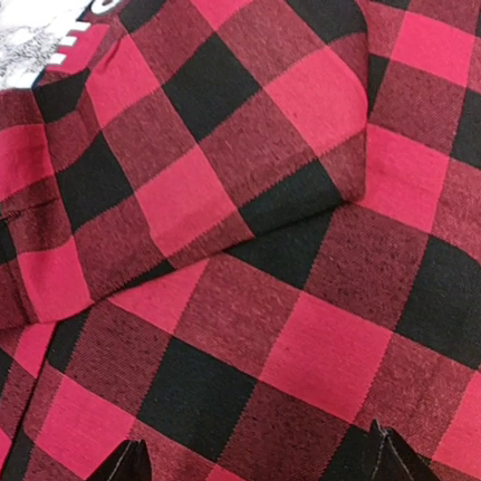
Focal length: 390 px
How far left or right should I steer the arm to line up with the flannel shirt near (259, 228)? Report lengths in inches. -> 0.2 inches to the right
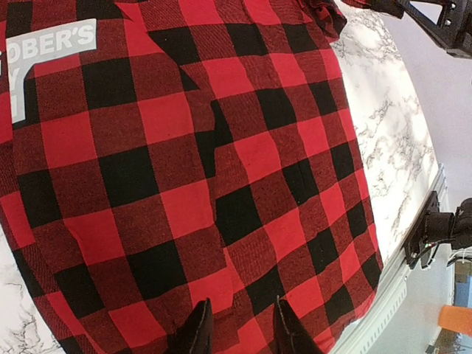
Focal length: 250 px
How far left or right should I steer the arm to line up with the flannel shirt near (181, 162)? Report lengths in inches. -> 1.8 inches to the left
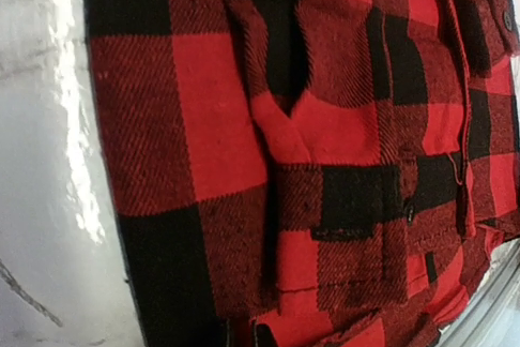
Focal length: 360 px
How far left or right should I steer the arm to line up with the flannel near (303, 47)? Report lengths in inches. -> 0.7 inches to the right
